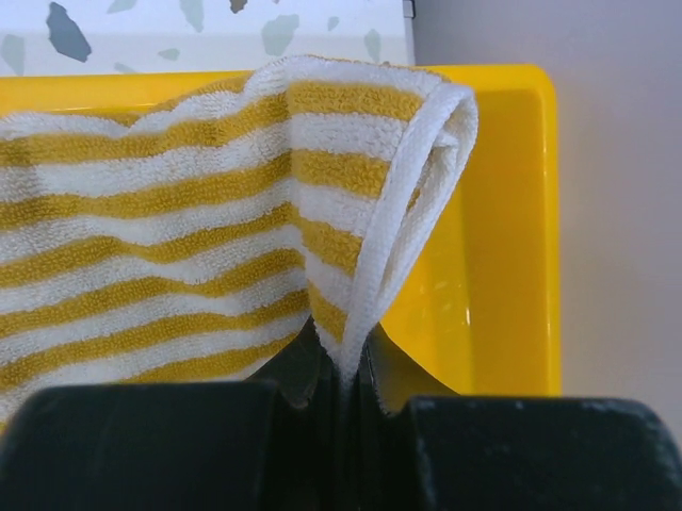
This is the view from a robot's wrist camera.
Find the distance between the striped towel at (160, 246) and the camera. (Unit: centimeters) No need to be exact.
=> Looking through the camera, the striped towel at (160, 246) is about 14 cm away.
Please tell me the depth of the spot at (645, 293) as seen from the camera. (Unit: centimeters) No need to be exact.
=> Along the camera's viewing axis, the spot at (645, 293) is 20 cm out.
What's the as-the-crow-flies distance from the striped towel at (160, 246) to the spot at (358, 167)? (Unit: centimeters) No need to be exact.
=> The Euclidean distance from the striped towel at (160, 246) to the spot at (358, 167) measures 8 cm.
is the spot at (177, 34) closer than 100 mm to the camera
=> Nope.
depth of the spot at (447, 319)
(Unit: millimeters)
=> In camera coordinates, the spot at (447, 319) has a depth of 277 mm.
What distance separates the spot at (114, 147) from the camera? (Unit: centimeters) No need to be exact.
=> The estimated depth of the spot at (114, 147) from the camera is 13 cm.
